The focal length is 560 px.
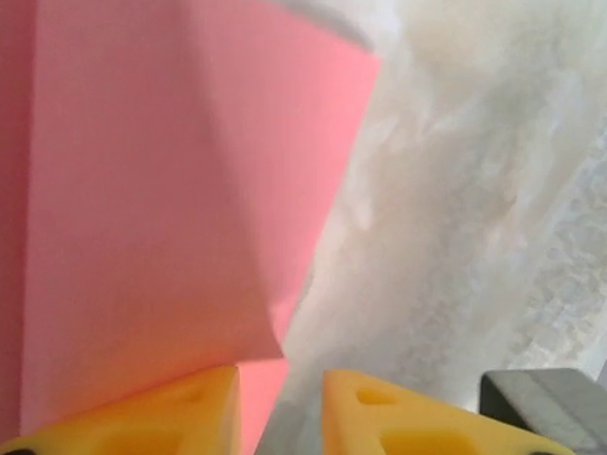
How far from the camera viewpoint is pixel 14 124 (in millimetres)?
62

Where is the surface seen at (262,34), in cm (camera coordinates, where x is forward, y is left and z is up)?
(8.1, 0.6, 2.9)

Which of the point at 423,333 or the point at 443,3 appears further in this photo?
the point at 423,333

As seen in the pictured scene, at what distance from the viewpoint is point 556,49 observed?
0.168 metres

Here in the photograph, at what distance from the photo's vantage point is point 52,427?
69mm

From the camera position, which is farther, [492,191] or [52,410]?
[492,191]

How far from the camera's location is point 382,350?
16.0cm

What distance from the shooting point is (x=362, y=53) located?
0.100 m

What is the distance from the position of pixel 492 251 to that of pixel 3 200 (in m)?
0.164

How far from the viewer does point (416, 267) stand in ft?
0.512

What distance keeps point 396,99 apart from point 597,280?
0.290m

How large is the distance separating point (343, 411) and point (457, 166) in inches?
3.61

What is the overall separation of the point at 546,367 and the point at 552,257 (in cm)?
11.1

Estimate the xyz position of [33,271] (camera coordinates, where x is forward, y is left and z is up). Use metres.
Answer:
(0.068, 0.033, -0.005)

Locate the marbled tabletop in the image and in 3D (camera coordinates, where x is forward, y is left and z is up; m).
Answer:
[516, 127], at (0.169, -0.064, 0.030)

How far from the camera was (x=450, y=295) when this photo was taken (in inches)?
7.17

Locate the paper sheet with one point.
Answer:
(116,213)

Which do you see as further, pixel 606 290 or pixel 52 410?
pixel 606 290

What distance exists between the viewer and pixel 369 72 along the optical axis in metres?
0.104
